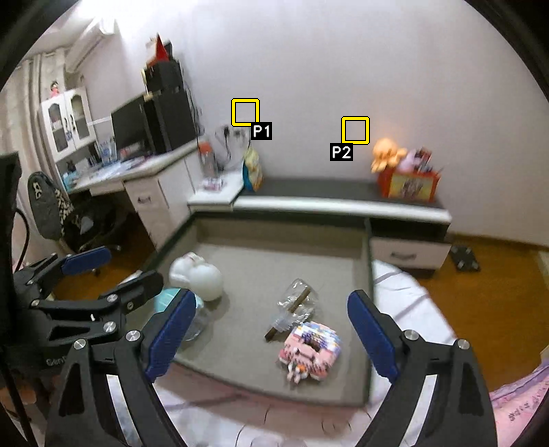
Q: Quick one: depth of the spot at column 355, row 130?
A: 38.9 inches
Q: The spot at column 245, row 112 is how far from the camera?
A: 43.1 inches
